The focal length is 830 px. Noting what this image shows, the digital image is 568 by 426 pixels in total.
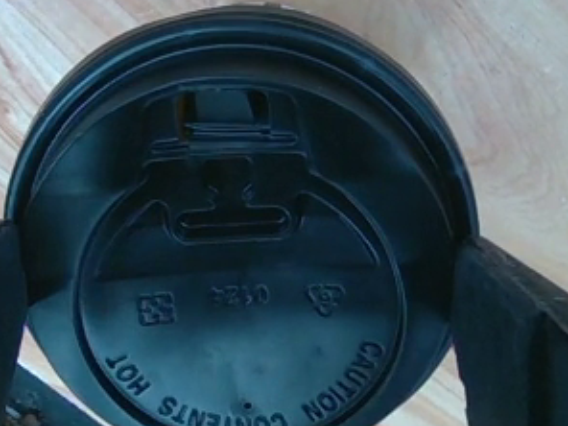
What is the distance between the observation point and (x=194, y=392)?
0.497ft

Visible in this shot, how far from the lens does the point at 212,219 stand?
0.459 ft

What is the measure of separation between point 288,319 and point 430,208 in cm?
3.1

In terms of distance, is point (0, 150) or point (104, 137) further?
point (0, 150)

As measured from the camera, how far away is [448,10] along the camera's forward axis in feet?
0.801

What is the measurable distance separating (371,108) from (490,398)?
0.049m

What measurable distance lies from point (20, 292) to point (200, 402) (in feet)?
0.124

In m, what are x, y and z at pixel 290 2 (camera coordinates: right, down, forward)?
(0.002, -0.063, 0.243)

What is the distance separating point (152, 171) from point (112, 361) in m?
0.037

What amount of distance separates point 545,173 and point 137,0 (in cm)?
14.0

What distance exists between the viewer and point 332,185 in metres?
0.138

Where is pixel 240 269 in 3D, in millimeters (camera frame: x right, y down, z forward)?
(-7, 9, 143)

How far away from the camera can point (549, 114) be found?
0.843 feet

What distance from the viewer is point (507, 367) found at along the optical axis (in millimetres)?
109

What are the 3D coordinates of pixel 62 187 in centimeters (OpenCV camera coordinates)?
(-3.7, -0.5, 13.8)

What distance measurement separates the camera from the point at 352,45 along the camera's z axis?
141 mm

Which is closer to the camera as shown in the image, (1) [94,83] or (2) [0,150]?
(1) [94,83]

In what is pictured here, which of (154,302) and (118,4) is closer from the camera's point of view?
(154,302)

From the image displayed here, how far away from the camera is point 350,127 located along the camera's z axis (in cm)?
13.4

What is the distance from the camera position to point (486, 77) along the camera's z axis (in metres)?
0.252

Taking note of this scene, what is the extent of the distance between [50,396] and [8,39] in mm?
138
